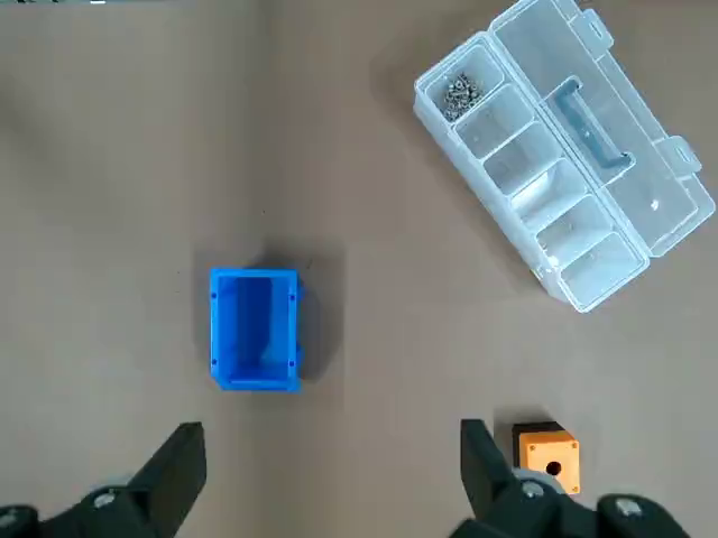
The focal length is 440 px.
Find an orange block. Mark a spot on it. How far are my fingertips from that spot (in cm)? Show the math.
Where the fingertips would meet: at (336, 423), depth: about 15.6 cm
Orange block: at (550, 453), depth: about 59.1 cm
Forward = object depth - fingertip depth = 59.1 - 15.6 = 43.5 cm
Right of the fingertips: about 26.8 cm
Down from the fingertips: about 19.6 cm
Total distance = sqrt(forward^2 + right^2 + down^2) = sqrt(43.5^2 + 26.8^2 + 19.6^2) = 54.7 cm
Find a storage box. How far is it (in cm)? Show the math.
Location: (559, 146)
Edge pixels: (482, 31), (650, 258)
Span in pixels = sqrt((650 - 482)^2 + (258 - 31)^2) = 282 px
Real span: about 34.4 cm
Depth = focal length * real span / span in pixels = 440 * 34.4 / 282 = 53.7 cm
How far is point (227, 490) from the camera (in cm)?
66.7
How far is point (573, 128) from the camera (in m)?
0.564
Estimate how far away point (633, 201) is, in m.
0.599
